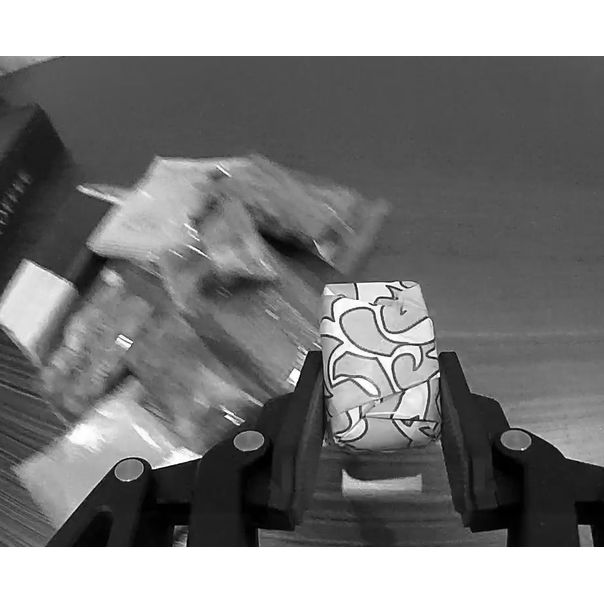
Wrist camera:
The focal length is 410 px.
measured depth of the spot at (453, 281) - 194 millimetres
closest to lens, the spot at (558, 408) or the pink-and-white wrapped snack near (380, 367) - the pink-and-white wrapped snack near (380, 367)
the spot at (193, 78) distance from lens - 320 millimetres
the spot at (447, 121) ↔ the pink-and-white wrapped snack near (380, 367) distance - 215 millimetres
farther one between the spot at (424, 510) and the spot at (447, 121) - the spot at (447, 121)
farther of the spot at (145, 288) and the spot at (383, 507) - the spot at (145, 288)
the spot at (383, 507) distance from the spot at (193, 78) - 356 millimetres
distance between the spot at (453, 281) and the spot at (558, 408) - 83 millimetres
